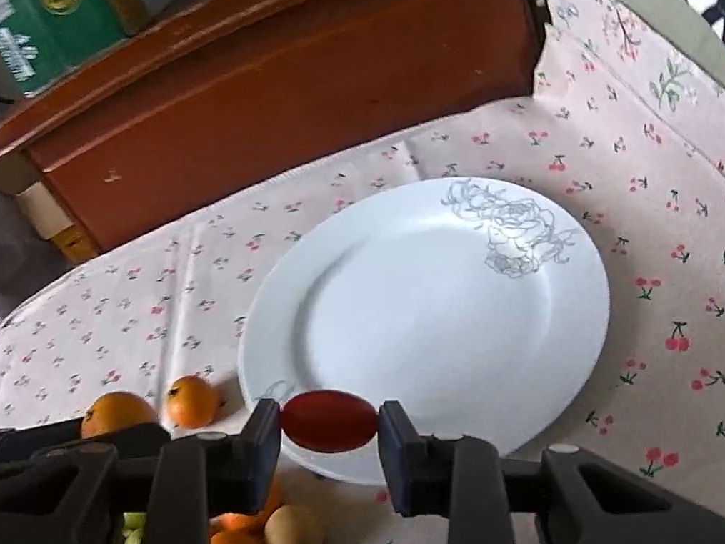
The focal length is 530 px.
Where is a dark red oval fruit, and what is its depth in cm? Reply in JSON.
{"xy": [331, 424], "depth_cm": 13.2}
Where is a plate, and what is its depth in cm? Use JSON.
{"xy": [427, 308], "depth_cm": 28.9}
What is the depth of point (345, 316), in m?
0.31
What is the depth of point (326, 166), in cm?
42.4
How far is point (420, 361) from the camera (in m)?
0.27
